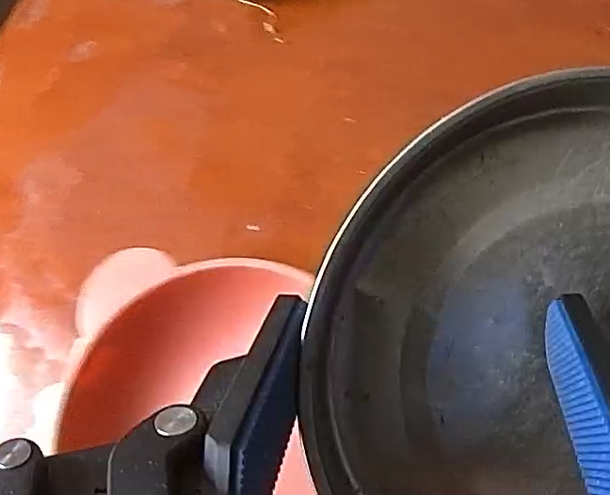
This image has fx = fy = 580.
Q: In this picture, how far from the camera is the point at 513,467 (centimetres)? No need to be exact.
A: Around 12 centimetres.
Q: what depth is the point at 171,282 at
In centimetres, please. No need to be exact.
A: Around 22 centimetres.
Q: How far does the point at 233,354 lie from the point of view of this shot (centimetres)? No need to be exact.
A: Around 23 centimetres.
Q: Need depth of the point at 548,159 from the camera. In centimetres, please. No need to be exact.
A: Around 12 centimetres.
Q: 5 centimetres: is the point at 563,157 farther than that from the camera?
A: Yes.
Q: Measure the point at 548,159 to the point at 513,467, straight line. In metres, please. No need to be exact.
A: Around 0.07 metres.
